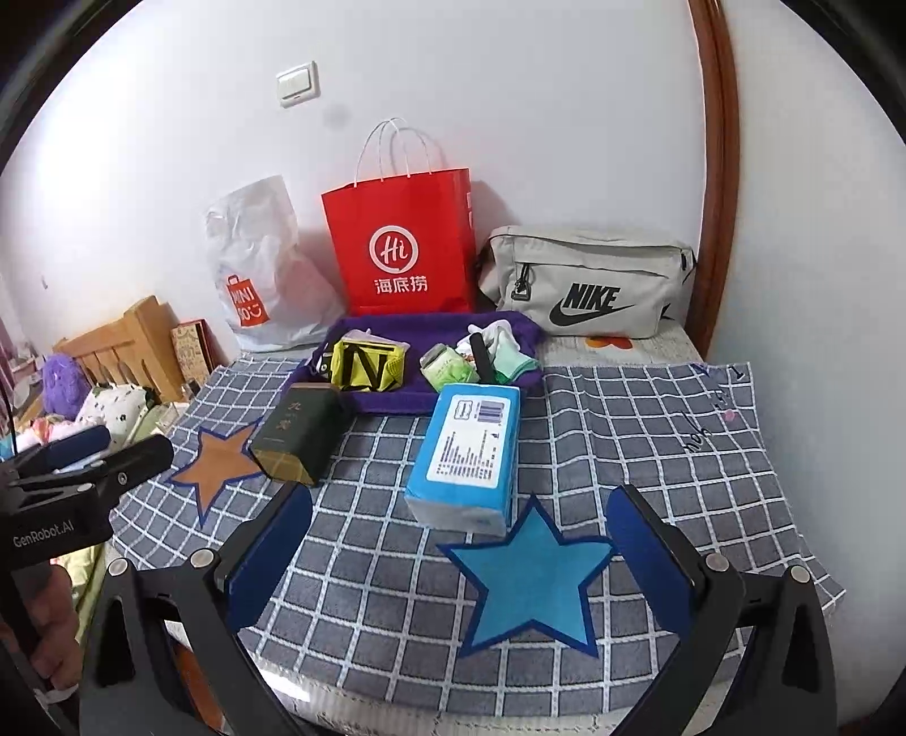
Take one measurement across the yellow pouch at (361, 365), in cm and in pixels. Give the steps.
Real size ~ 10.5 cm
Edge pixels: (330, 362), (403, 369)
Apparent size = sqrt((403 - 330)**2 + (369 - 362)**2) = 73 px
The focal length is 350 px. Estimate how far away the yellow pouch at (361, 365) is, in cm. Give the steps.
Depth = focal length * real size / apparent size = 350 * 10.5 / 73 = 50.3 cm
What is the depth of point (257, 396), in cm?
51.8
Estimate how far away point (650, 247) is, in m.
0.483
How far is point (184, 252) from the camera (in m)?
0.670
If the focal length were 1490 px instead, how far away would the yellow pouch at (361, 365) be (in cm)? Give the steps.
Depth = focal length * real size / apparent size = 1490 * 10.5 / 73 = 214.3 cm
